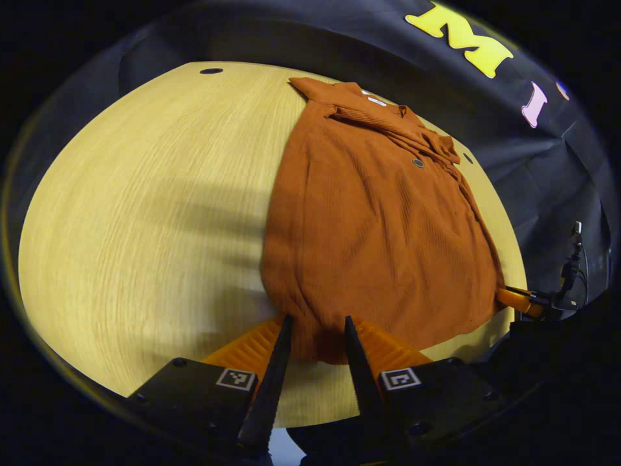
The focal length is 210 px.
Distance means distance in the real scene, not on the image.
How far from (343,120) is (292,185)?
18.7cm

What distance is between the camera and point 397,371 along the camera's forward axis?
0.063 metres

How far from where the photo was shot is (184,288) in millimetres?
123

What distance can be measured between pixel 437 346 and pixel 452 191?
28.8 cm

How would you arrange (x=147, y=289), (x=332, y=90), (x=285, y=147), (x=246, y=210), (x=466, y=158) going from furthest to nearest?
1. (x=466, y=158)
2. (x=332, y=90)
3. (x=285, y=147)
4. (x=246, y=210)
5. (x=147, y=289)

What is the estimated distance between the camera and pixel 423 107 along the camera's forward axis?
0.461 metres

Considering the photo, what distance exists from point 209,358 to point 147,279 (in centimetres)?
8.3

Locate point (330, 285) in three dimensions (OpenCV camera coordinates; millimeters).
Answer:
(15, 46, 155)

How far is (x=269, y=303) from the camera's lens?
5.57 inches

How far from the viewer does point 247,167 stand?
0.619 feet

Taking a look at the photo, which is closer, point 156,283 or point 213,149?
point 156,283

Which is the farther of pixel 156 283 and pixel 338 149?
pixel 338 149

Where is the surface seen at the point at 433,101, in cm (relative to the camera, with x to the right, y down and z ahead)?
(36.7, -46.1, 42.3)

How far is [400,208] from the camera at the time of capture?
0.214m

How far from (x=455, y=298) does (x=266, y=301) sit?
0.204 metres

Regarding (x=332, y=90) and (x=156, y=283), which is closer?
(x=156, y=283)

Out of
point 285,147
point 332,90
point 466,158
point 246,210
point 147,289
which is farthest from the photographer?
point 466,158

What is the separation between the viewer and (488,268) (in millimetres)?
245

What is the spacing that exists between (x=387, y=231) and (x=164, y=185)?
0.718 feet

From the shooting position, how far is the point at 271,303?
142mm

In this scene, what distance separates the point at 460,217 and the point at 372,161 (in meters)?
0.182

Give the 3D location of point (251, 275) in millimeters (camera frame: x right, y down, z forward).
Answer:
(-44, 35, 146)

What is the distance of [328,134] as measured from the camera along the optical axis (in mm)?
244
